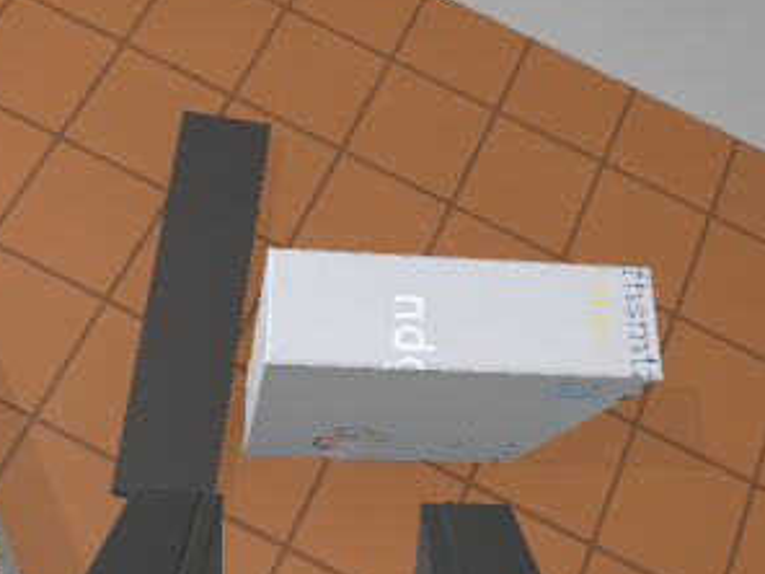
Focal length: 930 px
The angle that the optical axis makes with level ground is 68 deg.
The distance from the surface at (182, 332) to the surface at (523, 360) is 119mm.
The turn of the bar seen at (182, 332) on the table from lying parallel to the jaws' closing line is 86 deg.
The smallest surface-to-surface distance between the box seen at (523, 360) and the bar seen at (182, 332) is 4mm.
